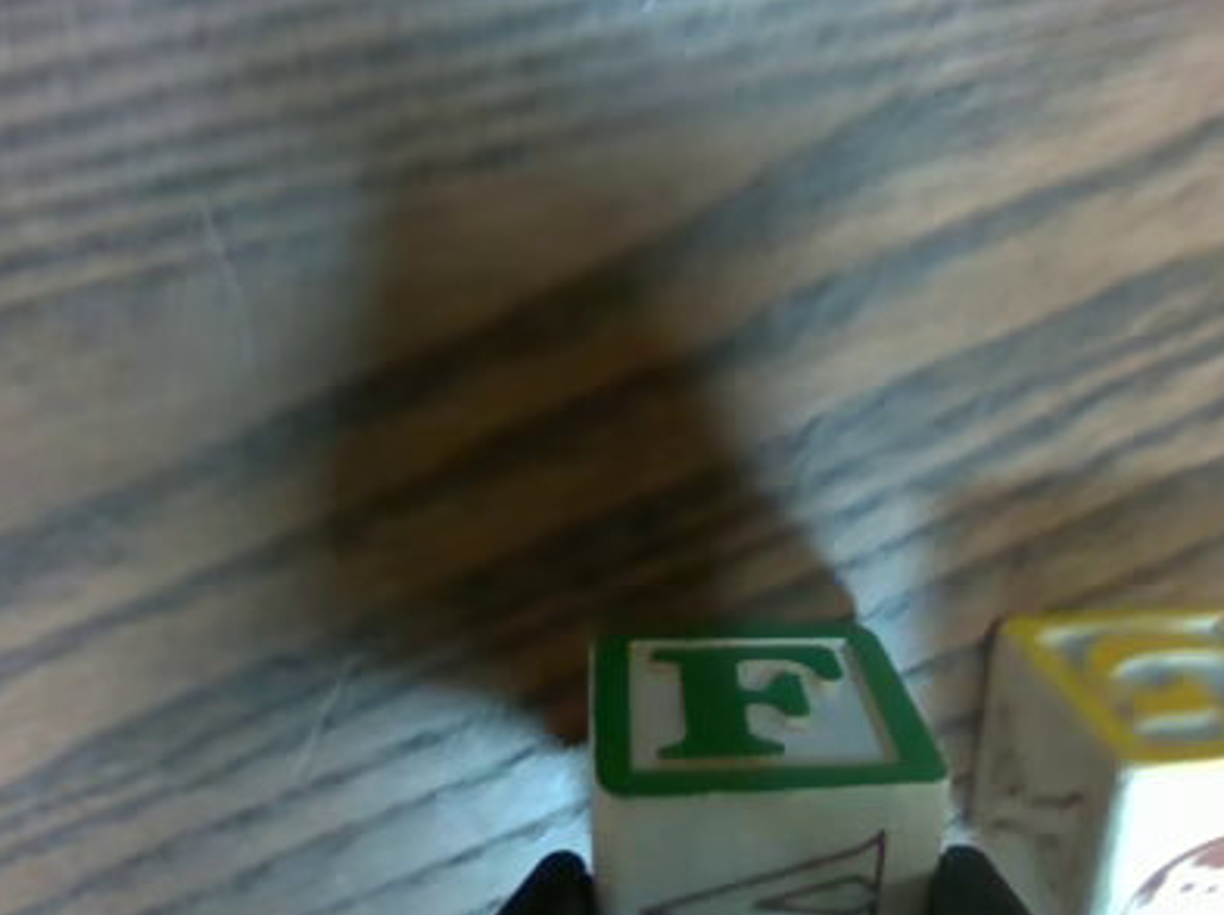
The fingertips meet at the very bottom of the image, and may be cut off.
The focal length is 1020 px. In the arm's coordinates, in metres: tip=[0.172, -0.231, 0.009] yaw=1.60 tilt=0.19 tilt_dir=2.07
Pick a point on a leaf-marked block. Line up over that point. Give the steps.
Leaf-marked block: at (773, 807)
Going straight down, the gripper lands at: (729, 908)
Offset right in the image ≈ 0.002 m
Offset up in the image ≈ 0.017 m
Image right, in the arm's axes = (cos(yaw), sin(yaw)) = (cos(1.60), sin(1.60)) = (-0.029, 1.000)
Image up, in the arm's axes = (-sin(yaw), cos(yaw)) = (-1.000, -0.029)
Move = offset right × image right + offset up × image up = 0.002 × (-0.029, 1.000) + 0.017 × (-1.000, -0.029) = (-0.017, 0.002) m
New position = tip + move = (0.172, -0.231) + (-0.017, 0.002) = (0.155, -0.229) m
Length of the move = √((-0.017)² + 0.002²) = 0.017 m
Lined up before the move (within 0.02 m)? 0.017 < 0.02, so yes
